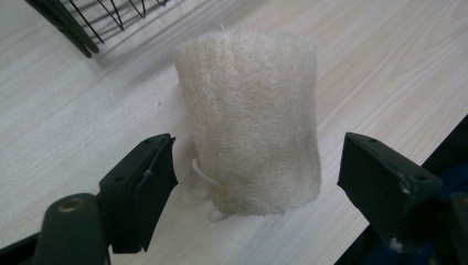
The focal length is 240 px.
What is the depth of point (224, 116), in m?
0.092
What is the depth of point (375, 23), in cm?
18.0
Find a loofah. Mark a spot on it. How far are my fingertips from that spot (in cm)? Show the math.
Where the fingertips would meet: at (254, 148), depth: about 11.4 cm
Loofah: at (246, 69), depth: about 8.8 cm
Ahead = object depth - fingertip depth = 8.8 - 11.4 = -2.6 cm
Right of the fingertips: about -0.5 cm
Down from the fingertips: about -3.1 cm
Total distance = sqrt(ahead^2 + right^2 + down^2) = sqrt((-2.6)^2 + (-0.5)^2 + (-3.1)^2) = 4.1 cm
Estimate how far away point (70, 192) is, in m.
0.130
